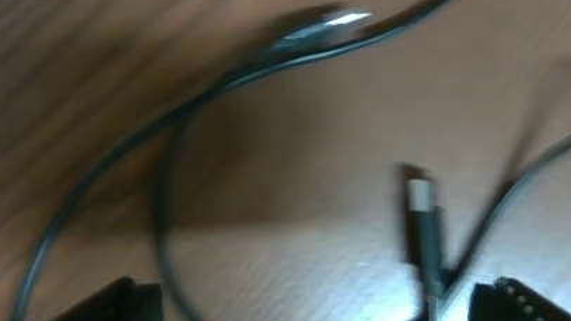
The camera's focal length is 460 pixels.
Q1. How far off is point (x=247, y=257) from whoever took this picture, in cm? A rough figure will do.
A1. 18

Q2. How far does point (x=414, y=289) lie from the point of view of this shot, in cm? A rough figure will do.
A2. 18

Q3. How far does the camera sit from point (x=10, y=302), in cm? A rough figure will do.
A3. 18

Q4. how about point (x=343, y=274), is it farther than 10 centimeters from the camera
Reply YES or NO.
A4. YES.

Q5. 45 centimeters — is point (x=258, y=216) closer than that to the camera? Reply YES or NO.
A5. YES.

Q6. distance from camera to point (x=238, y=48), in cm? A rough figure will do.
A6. 19

